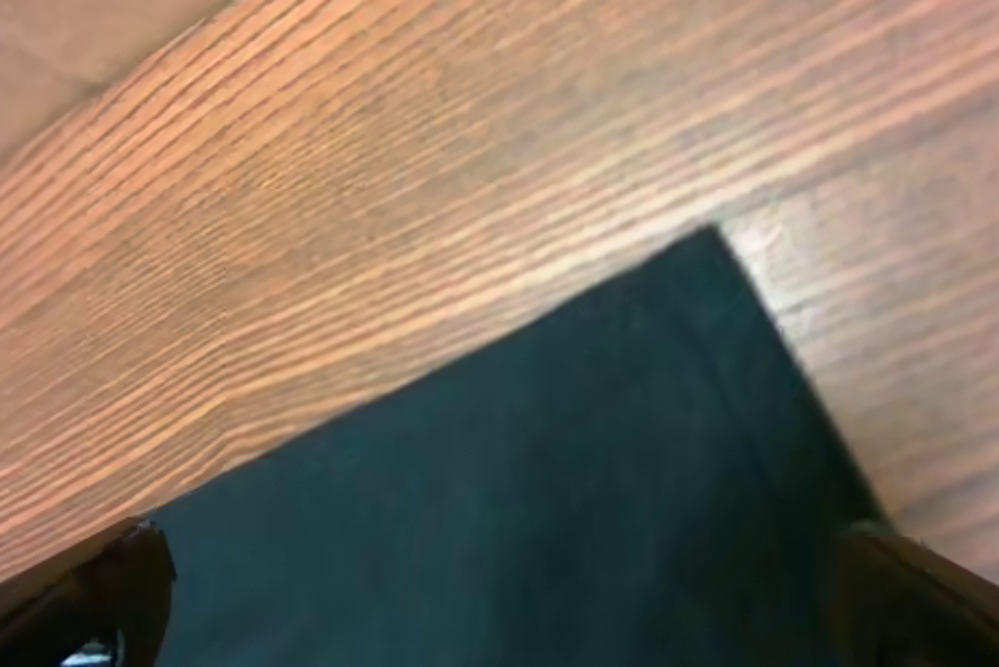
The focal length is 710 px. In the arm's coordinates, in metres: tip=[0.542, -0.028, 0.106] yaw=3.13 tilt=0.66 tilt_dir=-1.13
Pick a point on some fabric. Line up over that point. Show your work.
Fabric: at (544, 529)
Going straight down, the gripper lands at: (625, 480)
Gap right in the picture ≈ -0.024 m
Gap up in the picture ≈ -0.015 m
Picture right, in the arm's axes = (cos(yaw), sin(yaw)) = (cos(3.13), sin(3.13)) = (-1.000, 0.012)
Picture up, in the arm's axes = (-sin(yaw), cos(yaw)) = (-0.012, -1.000)
Move = gap right × picture right + gap up × picture up = -0.024 × (-1.000, 0.012) + (-0.015) × (-0.012, -1.000) = (0.024, 0.015) m
Goal = tip + move = (0.542, -0.028) + (0.024, 0.015) = (0.566, -0.013) m
Distance to move = √(0.024² + 0.015²) = 0.028 m
Lined up before moving (within 0.02 m)? 0.028 ≥ 0.02, so no
